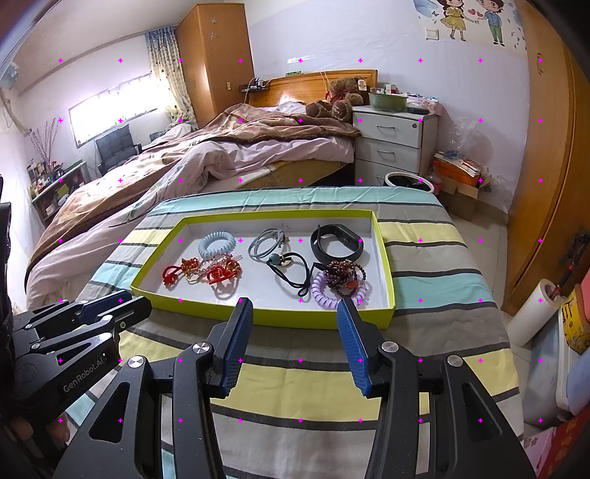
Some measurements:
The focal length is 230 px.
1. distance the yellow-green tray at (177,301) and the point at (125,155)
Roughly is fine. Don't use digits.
Two thousand six hundred eleven millimetres
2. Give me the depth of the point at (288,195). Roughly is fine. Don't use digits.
Three hundred ninety-six millimetres
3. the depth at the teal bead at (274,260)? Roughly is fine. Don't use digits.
Two hundred fifty-one millimetres
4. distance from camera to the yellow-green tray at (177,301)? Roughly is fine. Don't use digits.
Two hundred millimetres
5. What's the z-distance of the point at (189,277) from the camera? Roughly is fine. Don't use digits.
Two hundred sixty-three millimetres
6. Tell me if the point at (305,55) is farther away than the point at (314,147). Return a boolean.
True
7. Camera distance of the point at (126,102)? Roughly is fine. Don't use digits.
One thousand seven hundred fifty-one millimetres
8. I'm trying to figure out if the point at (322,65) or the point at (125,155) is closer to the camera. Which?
The point at (322,65)
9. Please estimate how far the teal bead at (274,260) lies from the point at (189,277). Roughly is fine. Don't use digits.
One hundred thirteen millimetres
